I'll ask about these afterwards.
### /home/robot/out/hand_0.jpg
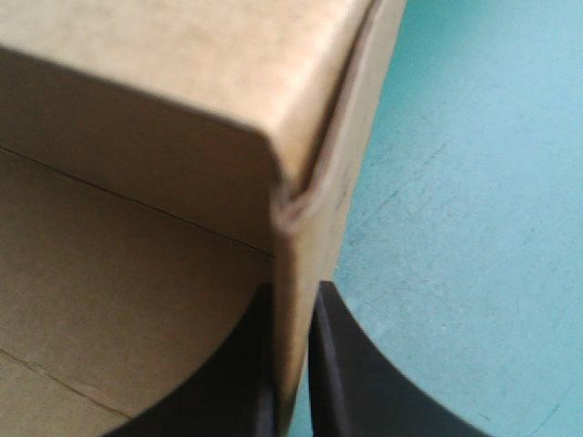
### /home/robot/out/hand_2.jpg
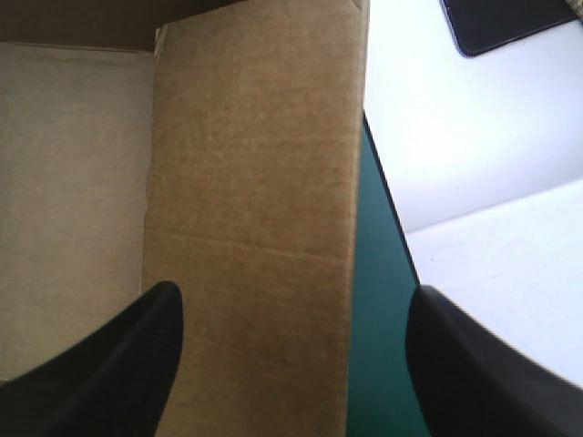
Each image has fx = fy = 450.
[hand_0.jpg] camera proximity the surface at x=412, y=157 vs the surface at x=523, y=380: surface at x=523, y=380
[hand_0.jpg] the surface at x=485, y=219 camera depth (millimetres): 297
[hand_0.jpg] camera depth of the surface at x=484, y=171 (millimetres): 315
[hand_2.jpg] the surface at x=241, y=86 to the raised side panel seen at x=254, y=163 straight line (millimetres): 31
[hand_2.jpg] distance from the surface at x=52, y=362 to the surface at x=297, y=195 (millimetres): 91
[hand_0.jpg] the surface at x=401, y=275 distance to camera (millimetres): 274
